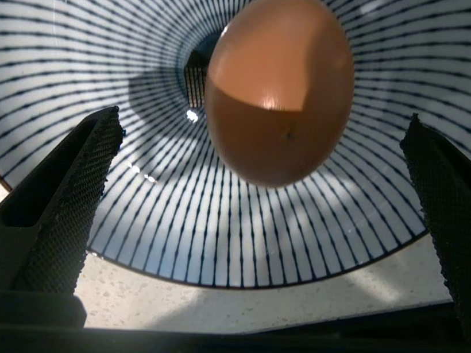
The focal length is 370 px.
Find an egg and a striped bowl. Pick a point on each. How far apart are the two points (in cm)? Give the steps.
Egg: at (280, 88), depth ≈ 9.1 cm
Striped bowl: at (30, 14), depth ≈ 11.6 cm
Gap across the image ≈ 7.9 cm
Depth gap = 11.6 − 9.1 = 2.5 cm
Straight-line distance = √(gap across the image² + depth gap²) = √(7.9² + 2.5²) = 8.3 cm
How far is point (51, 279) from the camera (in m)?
0.078
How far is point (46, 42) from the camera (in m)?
0.121
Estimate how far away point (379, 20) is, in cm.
11.9
